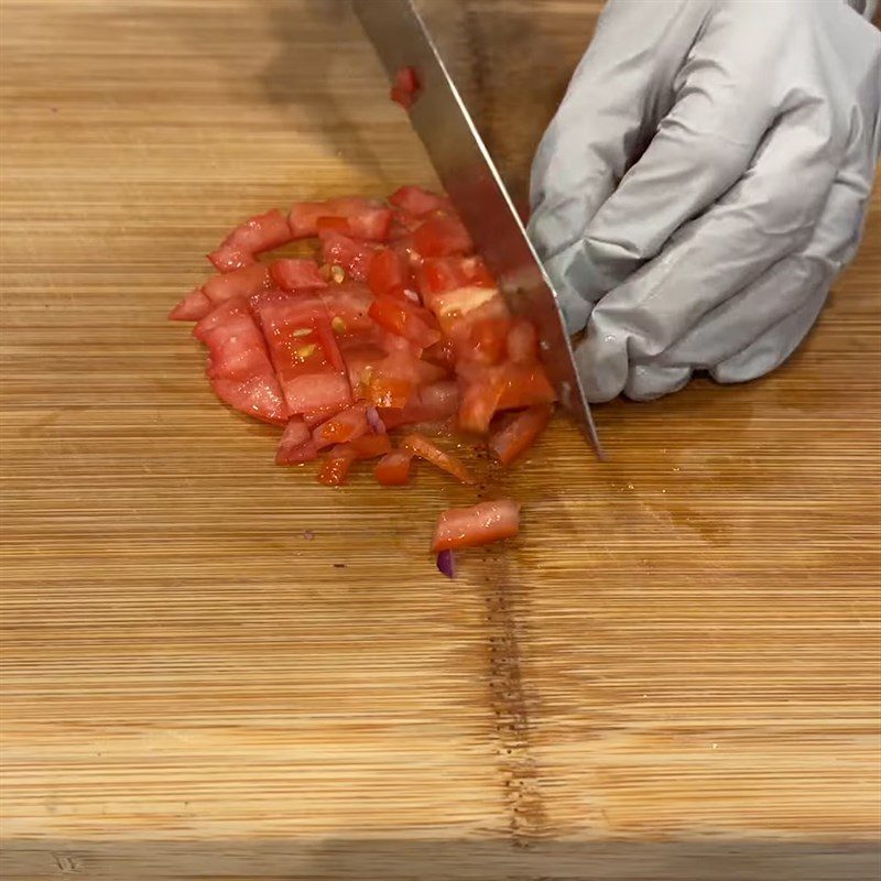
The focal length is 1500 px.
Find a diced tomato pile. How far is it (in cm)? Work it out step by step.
Pixel: (374, 345)
Edges: (219, 246), (526, 447)
Span in the image = √((526 - 219)² + (447 - 246)²) = 367 px
Real span ≈ 9.4 cm
Depth = focal length · real span / span in the image = 1500 · 9.4 / 367 = 38.4 cm
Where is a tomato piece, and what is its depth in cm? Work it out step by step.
Pixel: (241, 362)
Edges: (216, 308), (271, 422)
Span in the image = √((271 - 216)² + (422 - 308)²) = 127 px
Real span ≈ 3.2 cm
Depth = focal length · real span / span in the image = 1500 · 3.2 / 127 = 37.8 cm
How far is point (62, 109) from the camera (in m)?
0.437
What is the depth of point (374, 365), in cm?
38.2
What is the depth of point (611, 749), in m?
0.337
